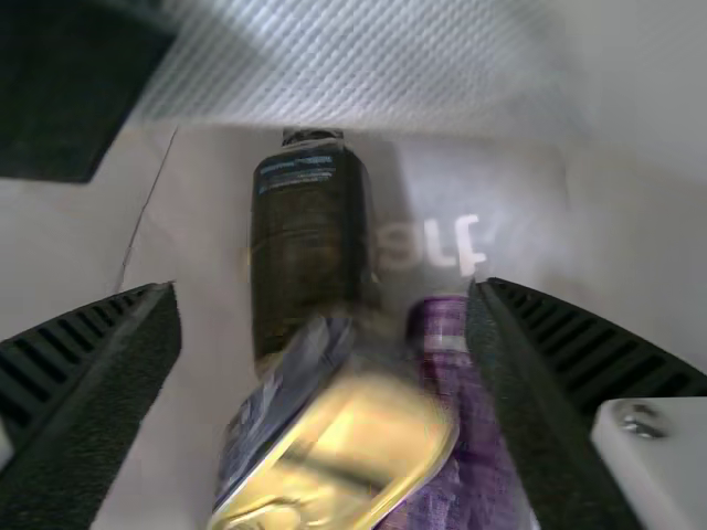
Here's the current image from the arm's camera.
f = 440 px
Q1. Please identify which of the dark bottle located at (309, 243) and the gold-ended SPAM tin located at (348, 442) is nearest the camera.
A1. the gold-ended SPAM tin

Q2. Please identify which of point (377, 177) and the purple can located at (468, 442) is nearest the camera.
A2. the purple can located at (468, 442)

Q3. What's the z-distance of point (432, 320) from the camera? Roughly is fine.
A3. 19 cm

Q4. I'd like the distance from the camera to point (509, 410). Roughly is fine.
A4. 9 cm

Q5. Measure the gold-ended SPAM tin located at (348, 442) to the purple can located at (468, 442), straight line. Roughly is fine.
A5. 5 cm

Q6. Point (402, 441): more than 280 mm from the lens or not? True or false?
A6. false

